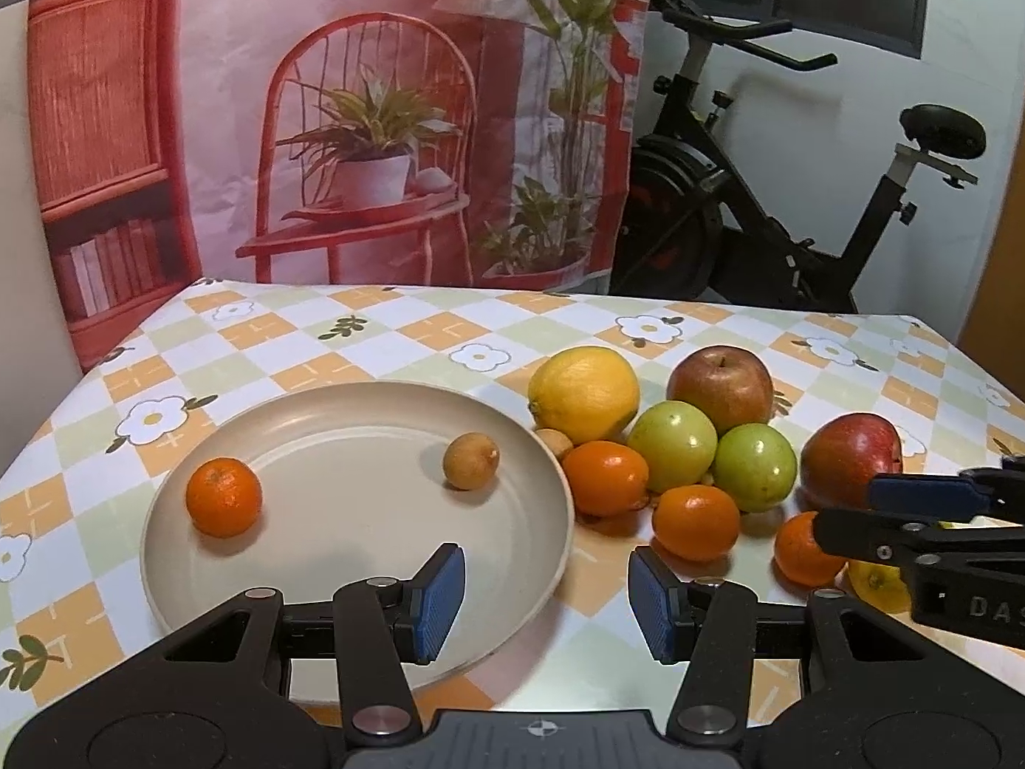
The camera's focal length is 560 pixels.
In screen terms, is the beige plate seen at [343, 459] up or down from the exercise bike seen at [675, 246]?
Down.
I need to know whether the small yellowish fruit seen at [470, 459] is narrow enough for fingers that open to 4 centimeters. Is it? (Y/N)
Y.
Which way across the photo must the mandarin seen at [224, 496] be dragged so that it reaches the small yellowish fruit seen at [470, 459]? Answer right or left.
Right.
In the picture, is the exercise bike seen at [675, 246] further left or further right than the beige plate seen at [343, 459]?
Right.
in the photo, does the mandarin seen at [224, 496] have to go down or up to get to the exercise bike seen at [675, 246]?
Up.
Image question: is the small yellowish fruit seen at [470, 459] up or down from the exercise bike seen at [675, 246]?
Down.
